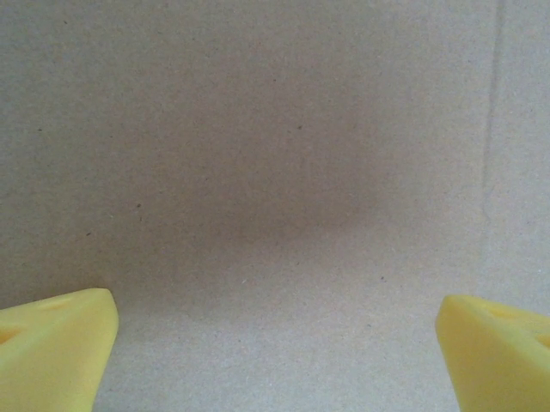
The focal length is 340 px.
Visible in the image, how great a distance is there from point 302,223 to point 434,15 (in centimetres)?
8.3

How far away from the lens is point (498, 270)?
0.467ft

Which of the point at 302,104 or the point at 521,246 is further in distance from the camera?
the point at 521,246

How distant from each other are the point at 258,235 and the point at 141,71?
5.6cm

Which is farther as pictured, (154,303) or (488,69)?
(488,69)

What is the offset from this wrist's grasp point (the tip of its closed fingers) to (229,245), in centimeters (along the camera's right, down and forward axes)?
(-1.5, -1.7, 0.7)

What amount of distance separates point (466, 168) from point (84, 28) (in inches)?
5.18

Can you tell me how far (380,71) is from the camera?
10.9 centimetres

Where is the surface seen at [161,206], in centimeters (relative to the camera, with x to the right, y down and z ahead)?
(-3.1, 0.1, 9.4)

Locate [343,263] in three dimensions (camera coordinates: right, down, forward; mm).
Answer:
(24, 20, 116)

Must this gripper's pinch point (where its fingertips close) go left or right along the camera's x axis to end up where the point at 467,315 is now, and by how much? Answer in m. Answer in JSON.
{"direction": "right", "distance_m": 0.046}

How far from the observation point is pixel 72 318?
0.076m

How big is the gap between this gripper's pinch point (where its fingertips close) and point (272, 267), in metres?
0.016

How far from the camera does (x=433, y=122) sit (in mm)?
119

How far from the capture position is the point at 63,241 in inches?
3.43

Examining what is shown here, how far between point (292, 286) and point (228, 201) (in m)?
0.036

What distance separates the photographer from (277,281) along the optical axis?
109 millimetres

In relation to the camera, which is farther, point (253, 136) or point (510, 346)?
point (253, 136)

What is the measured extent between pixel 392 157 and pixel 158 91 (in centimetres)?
7.8

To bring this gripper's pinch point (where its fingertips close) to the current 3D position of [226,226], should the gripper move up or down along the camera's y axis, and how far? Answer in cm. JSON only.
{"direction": "up", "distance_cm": 2.3}

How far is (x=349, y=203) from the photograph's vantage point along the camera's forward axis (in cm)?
11.3

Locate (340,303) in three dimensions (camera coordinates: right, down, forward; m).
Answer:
(0.024, 0.035, 0.119)

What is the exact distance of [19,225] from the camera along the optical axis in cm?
8.3

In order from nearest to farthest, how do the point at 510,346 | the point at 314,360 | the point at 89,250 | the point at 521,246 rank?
the point at 510,346 < the point at 89,250 < the point at 314,360 < the point at 521,246

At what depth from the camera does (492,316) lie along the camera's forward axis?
0.250 feet

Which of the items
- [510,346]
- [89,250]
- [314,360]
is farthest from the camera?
[314,360]

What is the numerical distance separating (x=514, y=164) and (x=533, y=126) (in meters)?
0.017
